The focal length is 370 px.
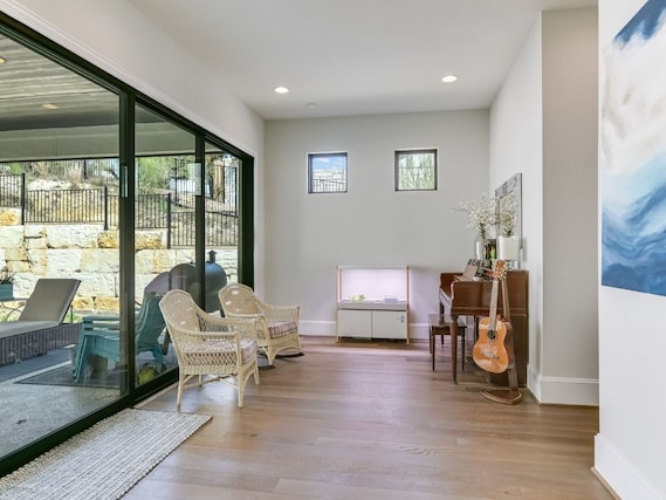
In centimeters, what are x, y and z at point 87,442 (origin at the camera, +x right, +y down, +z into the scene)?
(-157, 123, 245)

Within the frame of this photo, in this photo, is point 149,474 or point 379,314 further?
point 379,314

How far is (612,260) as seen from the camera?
1.81m

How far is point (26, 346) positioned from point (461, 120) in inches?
203

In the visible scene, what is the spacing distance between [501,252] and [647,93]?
6.40ft

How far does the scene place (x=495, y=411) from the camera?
2830 millimetres

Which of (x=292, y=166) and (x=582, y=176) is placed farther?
(x=292, y=166)

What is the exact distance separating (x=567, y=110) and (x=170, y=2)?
3.20 metres

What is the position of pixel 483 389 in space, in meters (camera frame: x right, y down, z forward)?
(1.35, 1.24, 3.26)

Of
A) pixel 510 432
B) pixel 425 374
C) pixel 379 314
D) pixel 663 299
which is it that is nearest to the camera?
pixel 663 299

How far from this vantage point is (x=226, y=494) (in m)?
1.93

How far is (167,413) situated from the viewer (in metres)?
2.87

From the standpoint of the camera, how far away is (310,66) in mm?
3887

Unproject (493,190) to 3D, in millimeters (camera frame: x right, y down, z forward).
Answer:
(2098, -779, 4782)

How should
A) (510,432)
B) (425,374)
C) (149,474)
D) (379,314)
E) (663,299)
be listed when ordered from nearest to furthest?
(663,299) < (149,474) < (510,432) < (425,374) < (379,314)

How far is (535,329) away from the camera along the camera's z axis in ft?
10.3

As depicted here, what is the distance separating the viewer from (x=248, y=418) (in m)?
2.81

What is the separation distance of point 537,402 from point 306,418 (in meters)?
1.88

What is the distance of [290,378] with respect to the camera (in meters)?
3.68

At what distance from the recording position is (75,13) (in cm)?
244

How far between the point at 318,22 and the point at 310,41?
0.30 meters

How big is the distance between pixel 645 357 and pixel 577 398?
158cm

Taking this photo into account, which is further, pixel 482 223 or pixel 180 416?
pixel 482 223
